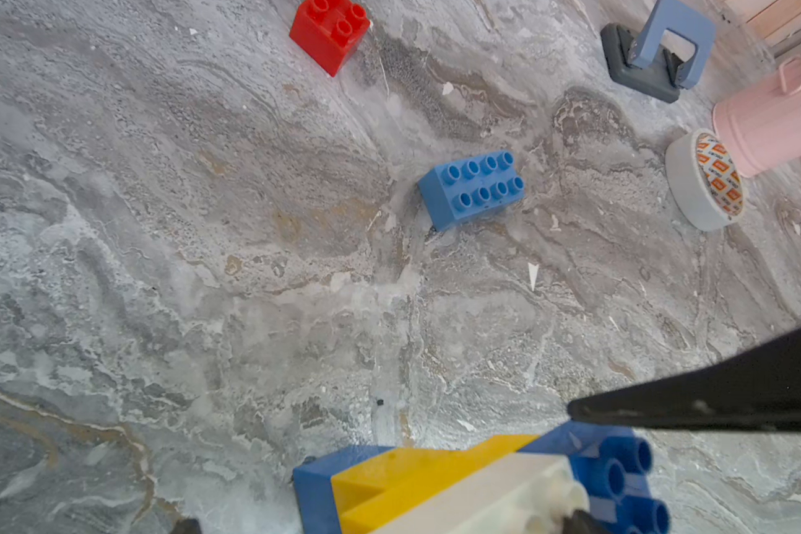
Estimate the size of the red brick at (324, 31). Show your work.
Physical size ≈ 3.7 cm
Endpoints: (306, 52), (353, 2)
Size in the image = sqrt((353 - 306)^2 + (52 - 2)^2) = 69 px
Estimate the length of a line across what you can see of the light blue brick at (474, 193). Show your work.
Physical size ≈ 3.2 cm
Endpoints: (461, 160), (482, 214)
Size in the image = sqrt((482 - 461)^2 + (214 - 160)^2) = 58 px
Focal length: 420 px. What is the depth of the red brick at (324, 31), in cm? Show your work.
Depth = focal length * physical size / size in the image = 420 * 3.7 / 69 = 22.5 cm
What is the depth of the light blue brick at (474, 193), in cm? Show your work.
Depth = focal length * physical size / size in the image = 420 * 3.2 / 58 = 23.2 cm
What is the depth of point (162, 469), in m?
0.16
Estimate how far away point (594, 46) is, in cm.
38.7
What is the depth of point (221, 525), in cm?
16.5
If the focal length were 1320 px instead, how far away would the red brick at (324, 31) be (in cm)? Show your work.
Depth = focal length * physical size / size in the image = 1320 * 3.7 / 69 = 70.8 cm
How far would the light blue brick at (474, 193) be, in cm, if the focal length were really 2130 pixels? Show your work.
Depth = focal length * physical size / size in the image = 2130 * 3.2 / 58 = 117.5 cm
